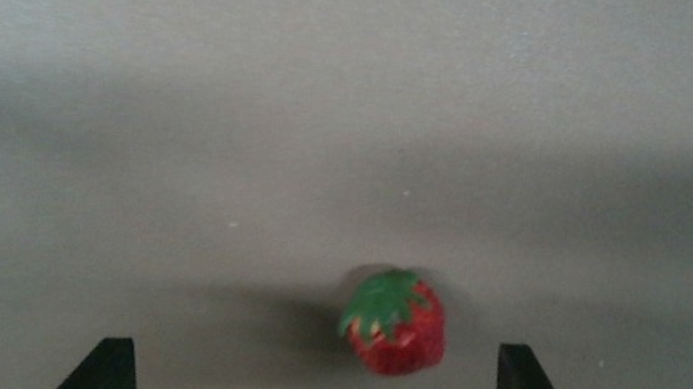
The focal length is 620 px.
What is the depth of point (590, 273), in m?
0.21
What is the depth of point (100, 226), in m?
0.20
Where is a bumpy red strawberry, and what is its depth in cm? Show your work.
Location: (391, 321)
Endpoints: (362, 284), (430, 364)
Size in the image = √((430 − 362)² + (364 − 284)²) = 105 px
True size ≈ 3.2 cm
Depth = focal length × true size ÷ size in the image = 620 × 3.2 ÷ 105 = 18.9 cm
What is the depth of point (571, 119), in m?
0.20
